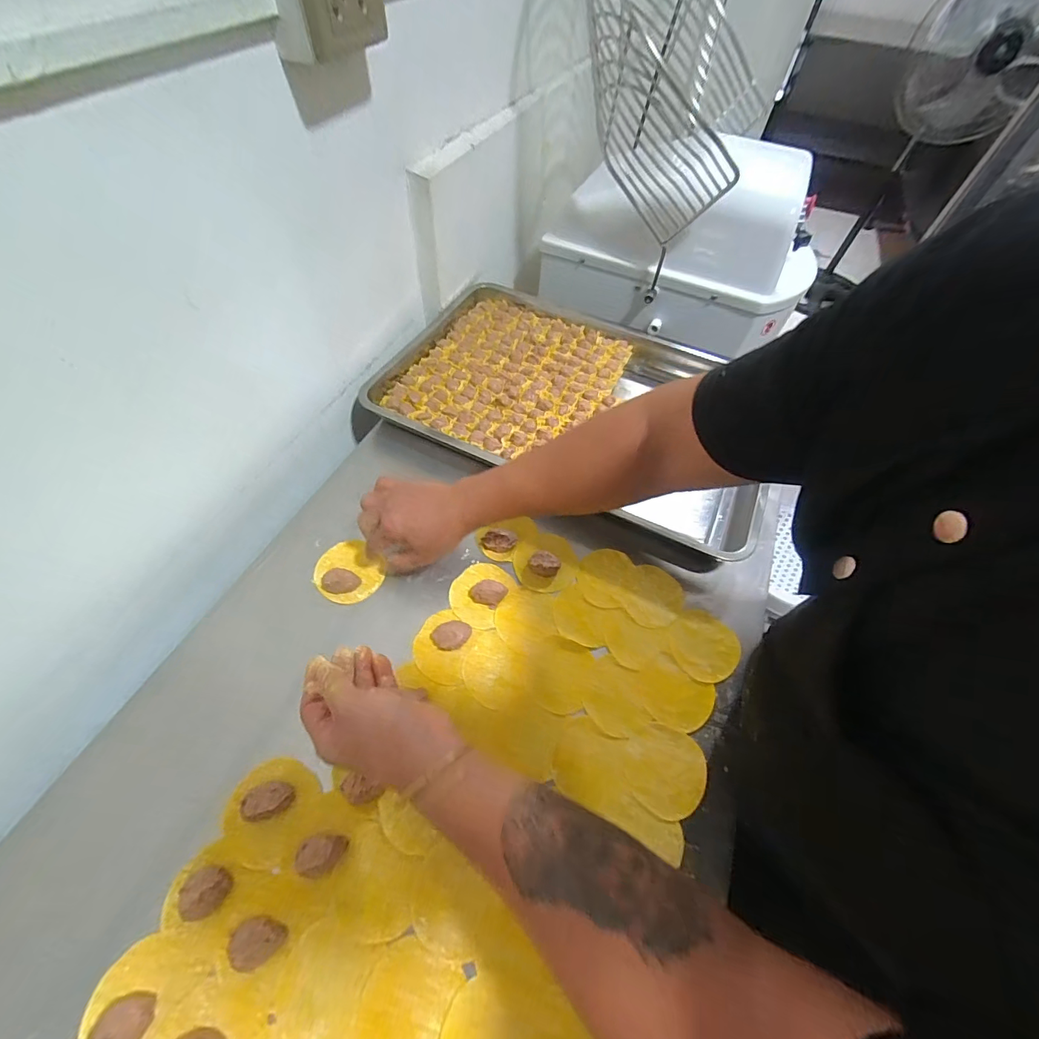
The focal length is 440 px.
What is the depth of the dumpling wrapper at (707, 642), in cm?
52.8
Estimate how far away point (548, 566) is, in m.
0.565
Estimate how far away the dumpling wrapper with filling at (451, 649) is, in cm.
50.3
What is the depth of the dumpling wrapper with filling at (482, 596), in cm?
53.8
